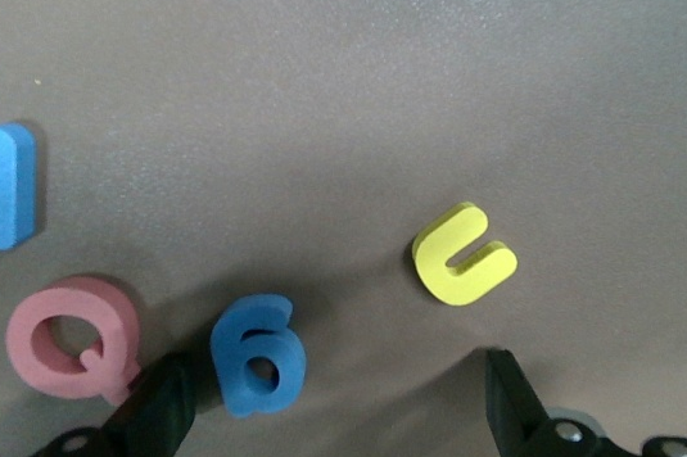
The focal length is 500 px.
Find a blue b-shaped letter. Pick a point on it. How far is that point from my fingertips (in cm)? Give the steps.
Where the fingertips would meet: at (341, 358), depth ≈ 16.4 cm
Blue b-shaped letter: at (260, 353), depth ≈ 13.6 cm
Ahead = object depth - fingertip depth = 13.6 - 16.4 = -2.8 cm
Right of the fingertips ≈ -2.0 cm
Down from the fingertips ≈ -1.1 cm
Total distance = √(ahead² + right² + down²) = √((-2.8)² + (-2.0)² + (-1.1)²) = 3.6 cm
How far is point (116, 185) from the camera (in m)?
0.13
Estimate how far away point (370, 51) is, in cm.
13.0
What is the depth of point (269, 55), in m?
0.13
